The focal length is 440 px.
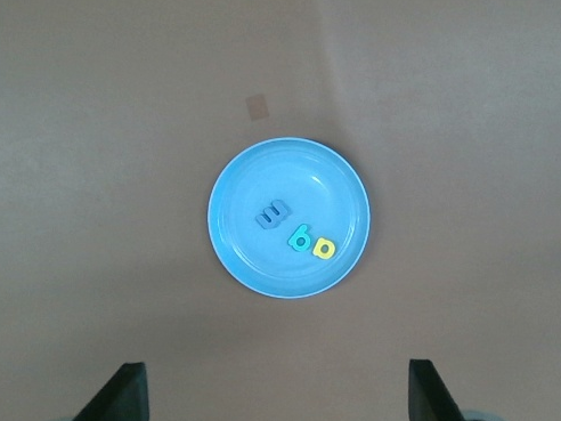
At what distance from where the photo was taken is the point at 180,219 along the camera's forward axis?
0.576 metres

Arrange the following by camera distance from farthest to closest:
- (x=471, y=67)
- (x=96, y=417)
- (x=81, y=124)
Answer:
(x=81, y=124) > (x=471, y=67) > (x=96, y=417)

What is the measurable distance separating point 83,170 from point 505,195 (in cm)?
53.9

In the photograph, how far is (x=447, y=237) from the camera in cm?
55.3

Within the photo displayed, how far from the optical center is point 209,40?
55.2 cm

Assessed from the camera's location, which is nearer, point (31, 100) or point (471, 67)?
point (471, 67)

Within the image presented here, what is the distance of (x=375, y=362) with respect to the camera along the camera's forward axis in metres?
0.575

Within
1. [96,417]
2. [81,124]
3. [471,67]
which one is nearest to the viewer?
[96,417]

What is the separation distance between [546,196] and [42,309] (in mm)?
670

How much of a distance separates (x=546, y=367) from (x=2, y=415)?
72.8 centimetres

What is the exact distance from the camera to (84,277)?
59.3cm

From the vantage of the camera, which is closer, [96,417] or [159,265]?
[96,417]

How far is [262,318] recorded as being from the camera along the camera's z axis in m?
0.581

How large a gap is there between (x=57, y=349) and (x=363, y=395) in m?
0.410

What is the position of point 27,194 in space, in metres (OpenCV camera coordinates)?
(-0.326, -0.021, 0.588)

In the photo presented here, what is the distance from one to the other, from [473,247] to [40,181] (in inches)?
22.17

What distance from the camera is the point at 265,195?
561mm

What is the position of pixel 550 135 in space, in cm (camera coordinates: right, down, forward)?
(33.9, -9.5, 53.1)

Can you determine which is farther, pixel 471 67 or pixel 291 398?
pixel 291 398

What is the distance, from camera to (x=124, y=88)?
22.26 inches

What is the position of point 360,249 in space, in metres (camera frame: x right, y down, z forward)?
(0.099, 0.047, 0.539)

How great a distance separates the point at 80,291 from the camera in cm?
59.5

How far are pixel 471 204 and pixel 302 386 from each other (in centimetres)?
32.2
